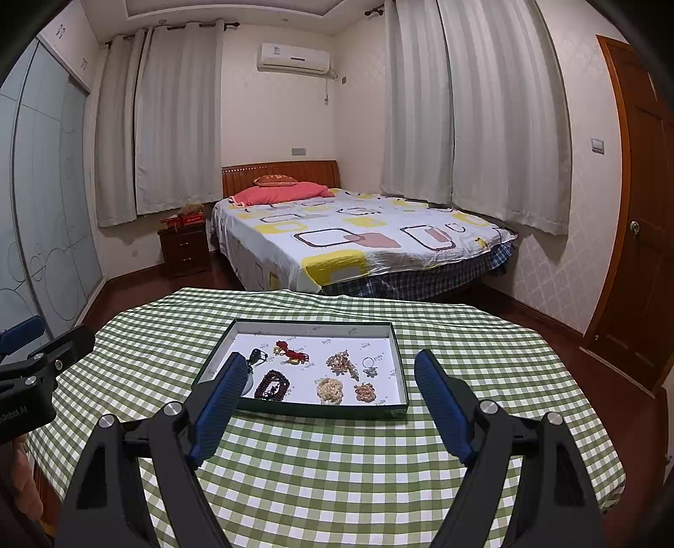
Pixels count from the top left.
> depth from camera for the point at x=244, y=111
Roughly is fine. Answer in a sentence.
Looking through the camera, the point at x=244, y=111 is about 2.1 metres away.
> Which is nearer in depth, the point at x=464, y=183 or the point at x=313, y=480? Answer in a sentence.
Looking at the point at x=464, y=183 and the point at x=313, y=480, the camera sits closer to the point at x=313, y=480.
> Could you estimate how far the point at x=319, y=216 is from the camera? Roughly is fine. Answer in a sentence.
Measured from the camera, the point at x=319, y=216 is 1.4 metres away.
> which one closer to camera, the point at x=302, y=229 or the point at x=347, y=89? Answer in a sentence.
Of the point at x=302, y=229 and the point at x=347, y=89, the shallower in depth is the point at x=302, y=229.
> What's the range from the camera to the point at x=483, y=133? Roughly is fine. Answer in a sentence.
The image puts the point at x=483, y=133 at a depth of 1.2 metres.
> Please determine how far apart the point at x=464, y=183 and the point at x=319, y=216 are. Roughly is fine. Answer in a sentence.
From the point at x=464, y=183 to the point at x=319, y=216 it is 1.1 metres.
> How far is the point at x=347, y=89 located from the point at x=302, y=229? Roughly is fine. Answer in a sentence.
As the crow flies, the point at x=347, y=89 to the point at x=302, y=229 is 2.4 metres.
